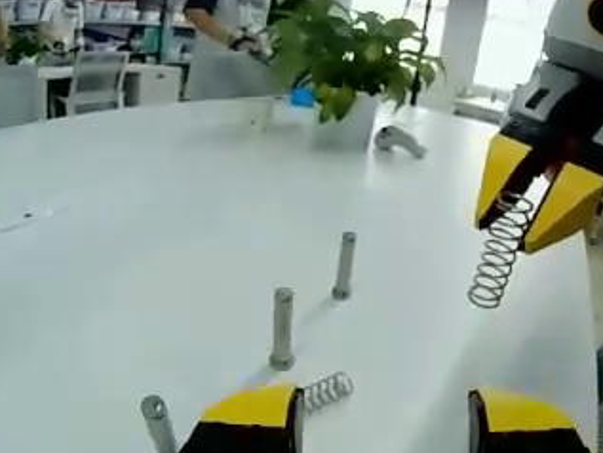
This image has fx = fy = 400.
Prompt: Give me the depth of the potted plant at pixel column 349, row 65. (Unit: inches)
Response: about 30.6 in

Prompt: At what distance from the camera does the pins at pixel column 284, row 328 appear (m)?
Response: about 0.248 m

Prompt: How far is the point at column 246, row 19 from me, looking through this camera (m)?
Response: about 1.368 m

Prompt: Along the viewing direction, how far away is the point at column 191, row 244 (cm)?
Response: about 40.3 cm

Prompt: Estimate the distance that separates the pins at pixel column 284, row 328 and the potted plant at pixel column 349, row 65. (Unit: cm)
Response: about 66.7 cm

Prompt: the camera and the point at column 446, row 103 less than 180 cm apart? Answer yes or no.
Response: no

